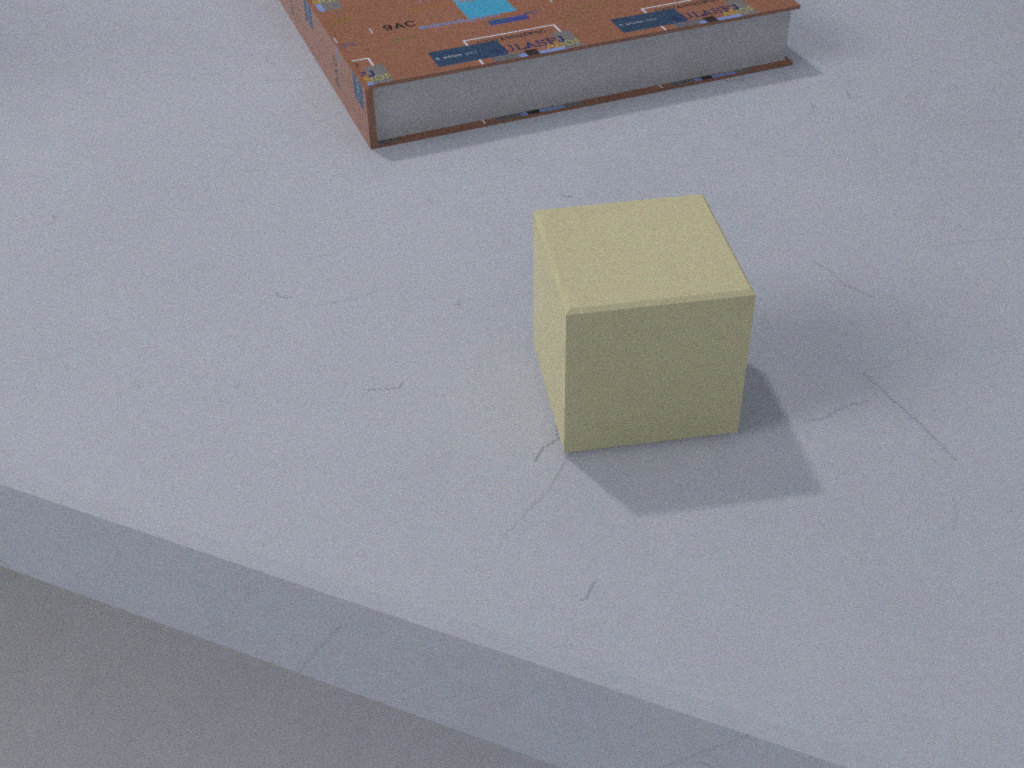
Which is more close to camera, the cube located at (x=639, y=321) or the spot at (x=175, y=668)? The cube located at (x=639, y=321)
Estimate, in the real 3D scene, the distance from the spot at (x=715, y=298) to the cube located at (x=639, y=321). 0.5 in
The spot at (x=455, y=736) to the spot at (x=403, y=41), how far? 35.9 in
